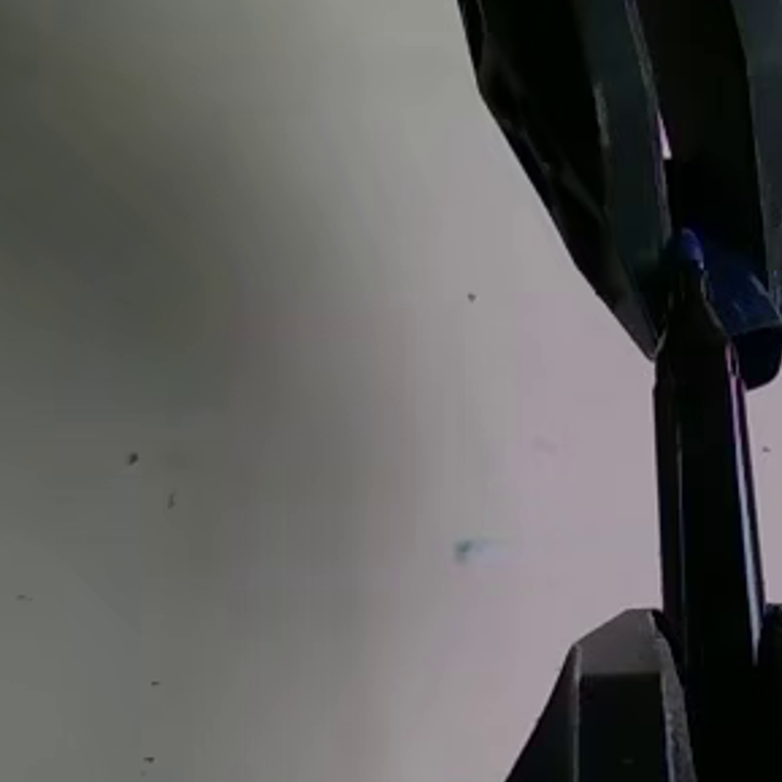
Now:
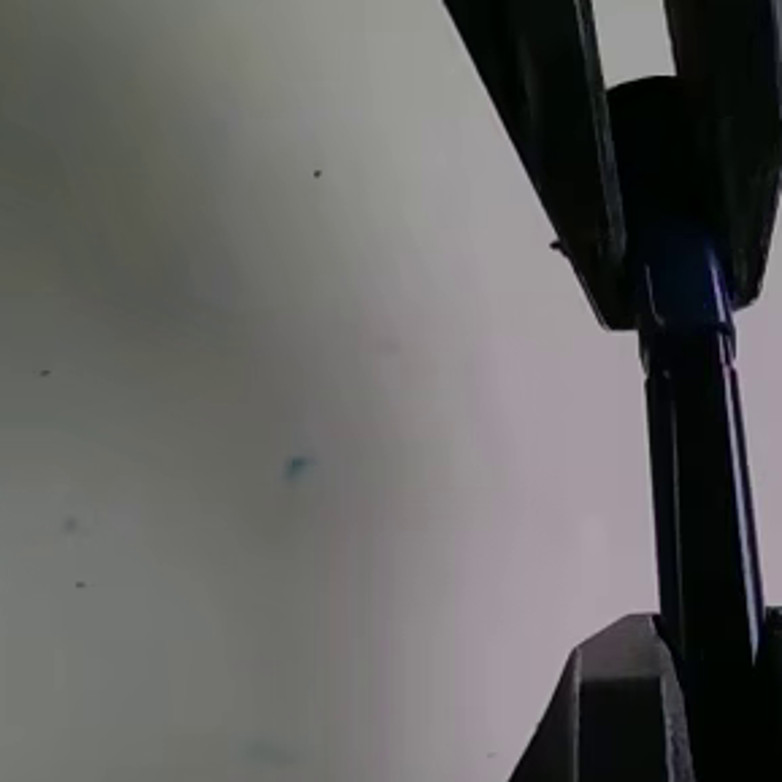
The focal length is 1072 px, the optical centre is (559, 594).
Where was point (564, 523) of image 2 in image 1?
hidden
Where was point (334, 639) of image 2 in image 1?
[470, 663]
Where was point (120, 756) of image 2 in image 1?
[295, 761]
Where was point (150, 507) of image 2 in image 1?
[309, 551]
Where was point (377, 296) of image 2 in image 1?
[493, 370]
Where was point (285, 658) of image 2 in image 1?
[429, 679]
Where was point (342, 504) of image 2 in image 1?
[471, 548]
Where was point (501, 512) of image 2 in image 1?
[608, 554]
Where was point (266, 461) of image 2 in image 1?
[405, 512]
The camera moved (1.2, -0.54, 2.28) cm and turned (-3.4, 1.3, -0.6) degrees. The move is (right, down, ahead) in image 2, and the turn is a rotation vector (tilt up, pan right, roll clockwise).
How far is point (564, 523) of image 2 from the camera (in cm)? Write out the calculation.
Same point in image 1: hidden, so can't triangulate
Estimated depth ≈ 14.9 cm
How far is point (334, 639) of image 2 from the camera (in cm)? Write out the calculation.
Same point in image 1: (470, 663)
Lens distortion: small
With the camera's turn undone = (470, 663) rotated by (3.4, -1.3, 0.6) degrees = (445, 598)
Parallax in x = 445 - 334 = 111 px
Pixels from centre = 445 - 559 = -114 px
Depth = (focal length × move right - pixels from centre × move ahead) / parallax = (1072 × 1.2 - (-114) × 2.28) / 111 = (1286.4 - (-259.92)) / 111 = 1546.32 / 111 = 13.9 cm
